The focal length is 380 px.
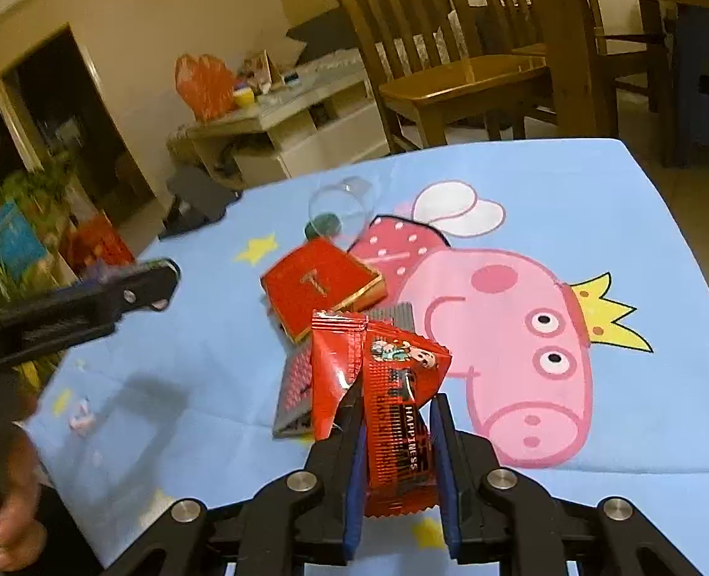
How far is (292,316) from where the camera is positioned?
0.238m

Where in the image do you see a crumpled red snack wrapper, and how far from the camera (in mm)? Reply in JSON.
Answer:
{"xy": [385, 381], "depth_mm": 113}

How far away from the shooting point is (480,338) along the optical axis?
0.195 m

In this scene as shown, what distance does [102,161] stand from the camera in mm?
2780

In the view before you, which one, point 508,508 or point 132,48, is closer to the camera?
point 508,508

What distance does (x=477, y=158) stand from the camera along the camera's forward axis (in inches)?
13.59

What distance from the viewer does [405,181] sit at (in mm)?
355

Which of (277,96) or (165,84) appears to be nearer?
(277,96)

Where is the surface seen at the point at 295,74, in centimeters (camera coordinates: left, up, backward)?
(26.9, 90.0, -142.6)

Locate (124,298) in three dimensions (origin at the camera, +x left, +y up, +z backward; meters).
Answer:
(0.116, -0.003, -0.166)

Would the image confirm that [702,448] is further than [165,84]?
No

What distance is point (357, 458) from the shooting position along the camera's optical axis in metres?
0.089

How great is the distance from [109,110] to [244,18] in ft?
4.901

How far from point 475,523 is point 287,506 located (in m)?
0.038

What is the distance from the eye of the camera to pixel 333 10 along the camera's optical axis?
8.275 feet

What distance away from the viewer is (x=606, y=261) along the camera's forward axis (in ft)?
0.658

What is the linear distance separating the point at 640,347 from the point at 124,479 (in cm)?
32.9

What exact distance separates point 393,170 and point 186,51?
3424 millimetres
